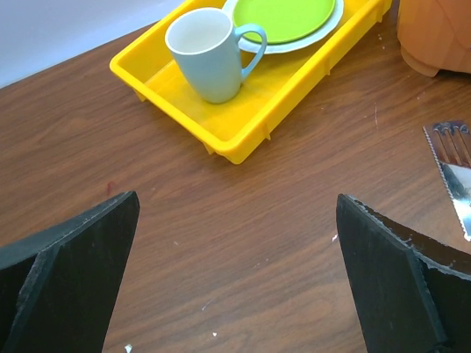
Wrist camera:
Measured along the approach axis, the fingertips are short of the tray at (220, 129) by 23 cm.
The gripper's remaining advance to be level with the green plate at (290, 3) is 41 cm.
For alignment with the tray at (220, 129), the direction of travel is left.
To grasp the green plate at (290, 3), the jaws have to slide right.
